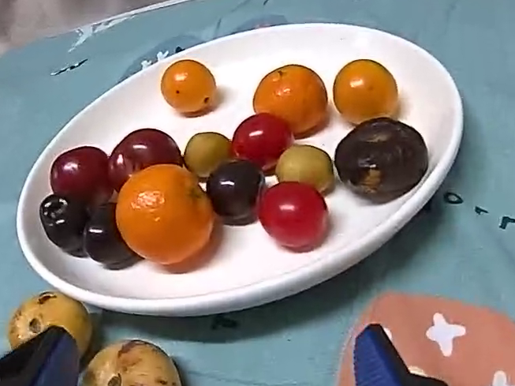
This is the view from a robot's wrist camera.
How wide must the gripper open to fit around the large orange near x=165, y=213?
around 4.2 centimeters
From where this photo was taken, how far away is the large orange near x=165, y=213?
around 20.9 centimeters
